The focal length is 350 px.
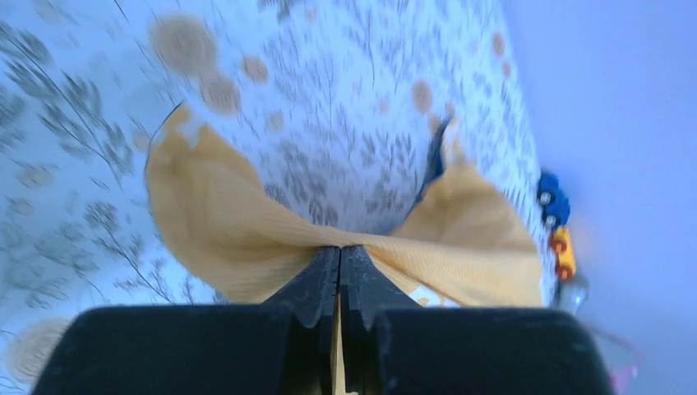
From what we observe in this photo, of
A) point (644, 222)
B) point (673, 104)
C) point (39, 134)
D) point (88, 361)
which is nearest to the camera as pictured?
point (88, 361)

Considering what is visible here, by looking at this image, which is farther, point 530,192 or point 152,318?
point 530,192

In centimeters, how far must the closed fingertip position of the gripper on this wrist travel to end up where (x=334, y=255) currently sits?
3.2

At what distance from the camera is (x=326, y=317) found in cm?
7.0

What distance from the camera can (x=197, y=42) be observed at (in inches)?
10.32

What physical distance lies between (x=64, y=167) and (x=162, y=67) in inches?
3.59

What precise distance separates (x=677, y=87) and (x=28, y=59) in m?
0.659

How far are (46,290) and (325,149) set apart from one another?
0.228 m

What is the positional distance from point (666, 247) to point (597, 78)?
0.297 metres

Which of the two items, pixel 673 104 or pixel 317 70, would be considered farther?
pixel 673 104

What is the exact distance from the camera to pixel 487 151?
0.513 m

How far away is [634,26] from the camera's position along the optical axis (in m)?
0.446

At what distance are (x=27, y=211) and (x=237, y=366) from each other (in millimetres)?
252

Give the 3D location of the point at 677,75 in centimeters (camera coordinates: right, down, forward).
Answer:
(41.4, -15.9, 44.3)

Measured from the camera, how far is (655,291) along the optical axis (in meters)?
0.610

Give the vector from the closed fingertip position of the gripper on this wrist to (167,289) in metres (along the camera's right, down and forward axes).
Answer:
(-0.130, 0.045, 0.104)

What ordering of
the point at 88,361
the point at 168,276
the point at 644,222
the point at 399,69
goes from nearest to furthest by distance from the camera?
the point at 88,361, the point at 168,276, the point at 399,69, the point at 644,222

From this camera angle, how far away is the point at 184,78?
0.843ft

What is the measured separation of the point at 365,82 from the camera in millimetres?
364

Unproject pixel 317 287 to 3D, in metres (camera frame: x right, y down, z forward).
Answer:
(-0.008, 0.022, 0.089)

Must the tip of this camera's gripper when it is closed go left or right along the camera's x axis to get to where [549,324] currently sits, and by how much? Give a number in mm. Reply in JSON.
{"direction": "right", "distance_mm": 21}

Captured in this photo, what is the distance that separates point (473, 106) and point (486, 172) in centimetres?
9.5

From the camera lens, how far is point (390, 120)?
1.276 feet

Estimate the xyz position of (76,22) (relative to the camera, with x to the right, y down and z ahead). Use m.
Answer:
(-0.171, -0.111, 0.218)

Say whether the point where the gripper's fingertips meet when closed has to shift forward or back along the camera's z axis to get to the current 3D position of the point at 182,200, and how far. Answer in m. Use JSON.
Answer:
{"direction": "forward", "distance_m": 0.089}

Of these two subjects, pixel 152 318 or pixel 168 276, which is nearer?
pixel 152 318

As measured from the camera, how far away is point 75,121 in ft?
0.716
